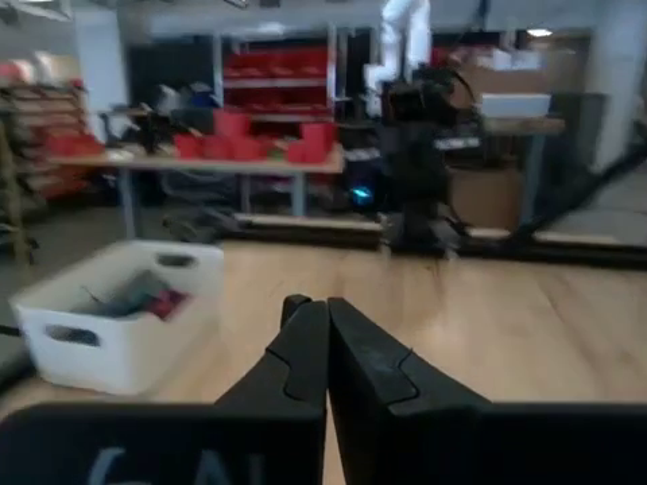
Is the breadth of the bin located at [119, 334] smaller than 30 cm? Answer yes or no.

Yes

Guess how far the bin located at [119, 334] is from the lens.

Roughly 37 cm.

